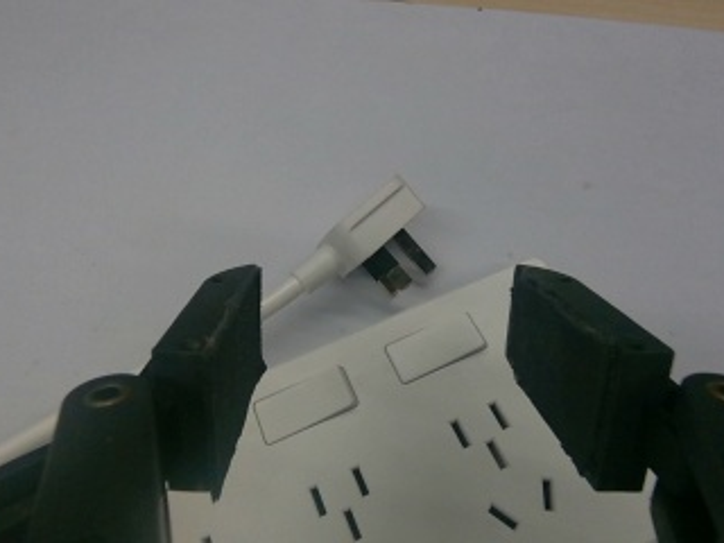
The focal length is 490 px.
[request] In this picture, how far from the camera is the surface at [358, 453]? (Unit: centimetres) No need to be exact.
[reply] About 14 centimeters
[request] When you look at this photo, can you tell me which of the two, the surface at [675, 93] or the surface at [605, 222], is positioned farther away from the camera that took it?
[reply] The surface at [675, 93]
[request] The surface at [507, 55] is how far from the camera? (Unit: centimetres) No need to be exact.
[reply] About 27 centimeters
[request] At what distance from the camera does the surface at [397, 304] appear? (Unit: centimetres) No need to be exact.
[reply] About 19 centimeters
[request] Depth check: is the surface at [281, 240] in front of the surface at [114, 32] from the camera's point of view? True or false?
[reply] True
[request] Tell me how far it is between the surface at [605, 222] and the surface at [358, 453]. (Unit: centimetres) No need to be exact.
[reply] About 14 centimeters
